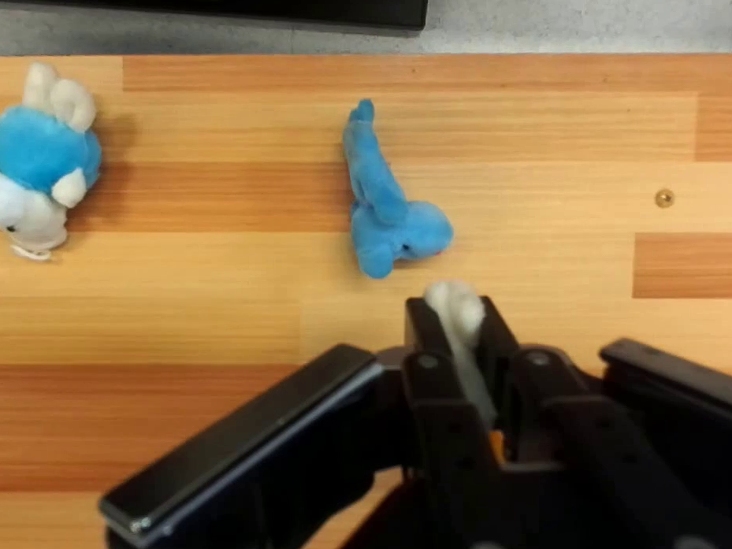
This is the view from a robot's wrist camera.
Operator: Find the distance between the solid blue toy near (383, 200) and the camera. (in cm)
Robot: Roughly 22.0 cm.
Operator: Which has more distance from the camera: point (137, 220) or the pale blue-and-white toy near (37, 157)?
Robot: Point (137, 220).
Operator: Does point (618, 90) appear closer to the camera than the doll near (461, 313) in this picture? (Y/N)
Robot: N.
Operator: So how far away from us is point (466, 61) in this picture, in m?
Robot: Roughly 0.263 m.
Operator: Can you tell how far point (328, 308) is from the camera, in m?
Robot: Roughly 0.276 m.
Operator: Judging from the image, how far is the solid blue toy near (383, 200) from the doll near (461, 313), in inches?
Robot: Roughly 3.0 in.
